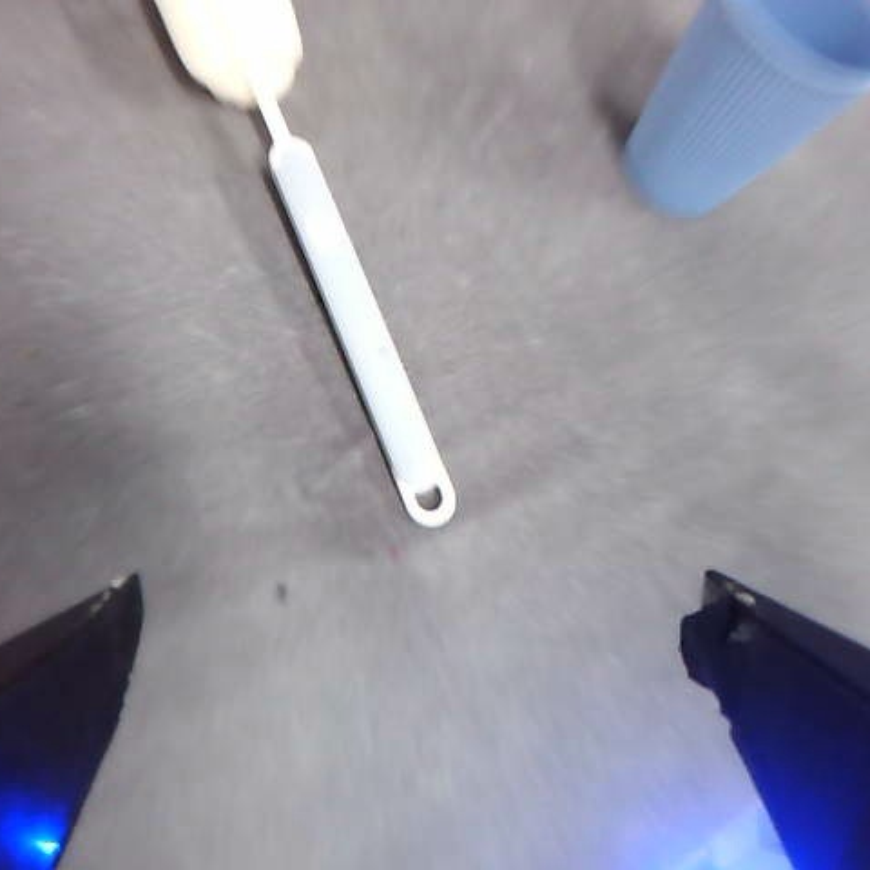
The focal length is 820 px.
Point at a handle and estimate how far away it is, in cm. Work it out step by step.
Pixel: (421, 479)
Edges: (285, 136), (440, 525)
Apparent span = √((440 − 285)² + (525 − 136)²) = 419 px
Actual span ≈ 16.9 cm
Depth = focal length × actual span / apparent span = 820 × 16.9 / 419 = 33.1 cm
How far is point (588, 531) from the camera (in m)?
0.329
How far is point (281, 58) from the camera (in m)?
0.335
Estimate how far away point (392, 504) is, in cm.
31.1
